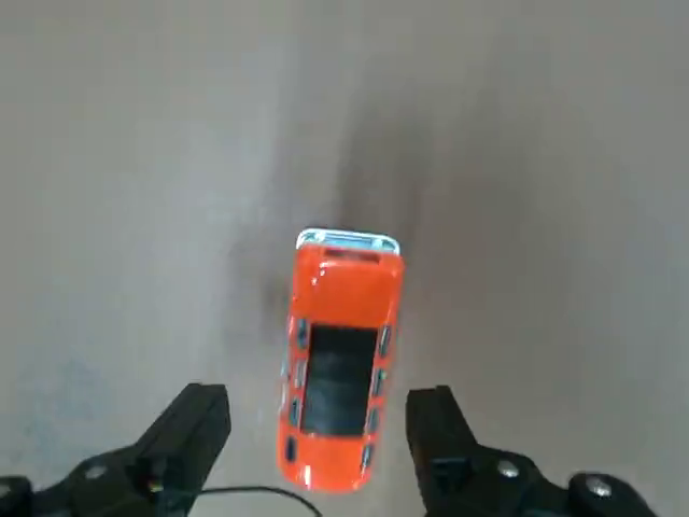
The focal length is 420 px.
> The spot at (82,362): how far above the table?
roughly 0 mm
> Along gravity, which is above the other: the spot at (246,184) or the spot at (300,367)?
the spot at (300,367)
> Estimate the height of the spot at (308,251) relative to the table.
roughly 43 mm
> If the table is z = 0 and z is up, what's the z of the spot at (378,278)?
roughly 50 mm
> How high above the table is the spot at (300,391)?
roughly 51 mm
